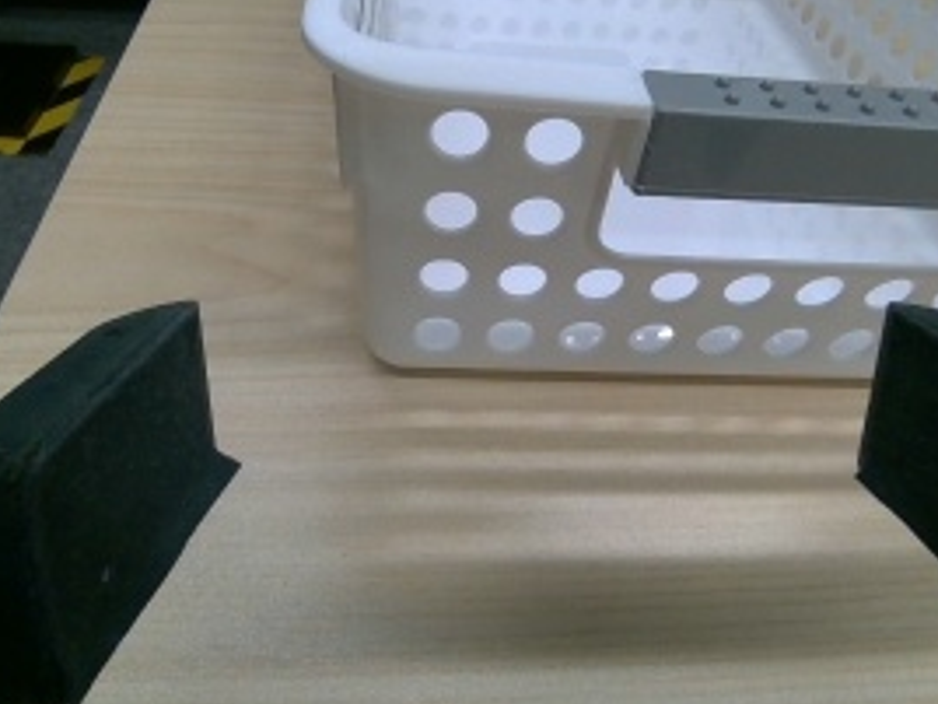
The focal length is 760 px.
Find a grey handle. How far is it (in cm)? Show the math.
Position in the image: (754, 138)
Endpoints: (908, 205), (916, 90)
Apparent size = √((916 − 908)² + (205 − 90)²) = 115 px
True size ≈ 1.6 cm
Depth = focal length × true size / apparent size = 760 × 1.6 / 115 = 10.6 cm
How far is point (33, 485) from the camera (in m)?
0.060
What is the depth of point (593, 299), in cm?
14.1
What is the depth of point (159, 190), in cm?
19.5
